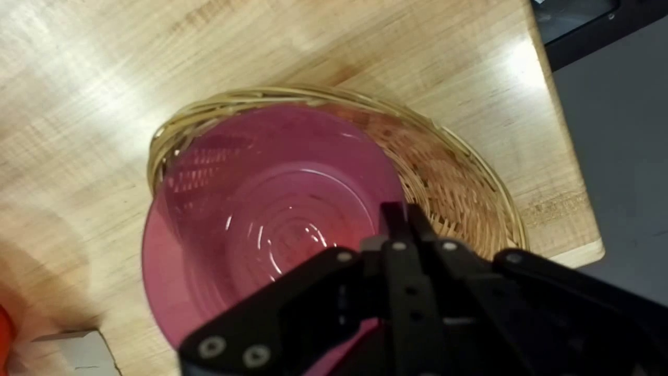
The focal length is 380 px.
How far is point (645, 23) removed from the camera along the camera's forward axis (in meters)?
0.657

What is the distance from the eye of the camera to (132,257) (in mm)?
309

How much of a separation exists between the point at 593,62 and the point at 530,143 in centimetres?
85.1

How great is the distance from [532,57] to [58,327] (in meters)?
0.442

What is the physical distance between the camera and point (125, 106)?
0.825 feet

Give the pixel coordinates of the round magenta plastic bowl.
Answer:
(282, 203)

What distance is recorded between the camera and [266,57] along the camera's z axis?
0.233m

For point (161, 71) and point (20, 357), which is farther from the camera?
point (20, 357)

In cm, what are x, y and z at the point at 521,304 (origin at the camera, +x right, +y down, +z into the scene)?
(4.4, 2.8, 9.1)

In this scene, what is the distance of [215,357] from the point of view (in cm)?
8.0

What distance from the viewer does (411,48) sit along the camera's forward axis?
228 millimetres

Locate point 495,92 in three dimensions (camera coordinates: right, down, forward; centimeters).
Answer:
(10.0, -6.0, 23.9)

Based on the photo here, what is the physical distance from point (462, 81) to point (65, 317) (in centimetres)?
38.6

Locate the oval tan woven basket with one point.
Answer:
(462,193)

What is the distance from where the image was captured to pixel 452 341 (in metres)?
0.084

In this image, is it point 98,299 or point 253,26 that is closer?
point 253,26

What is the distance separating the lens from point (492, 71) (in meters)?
0.233

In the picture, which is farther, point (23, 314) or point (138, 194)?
point (23, 314)

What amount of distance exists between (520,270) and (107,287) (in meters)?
0.332
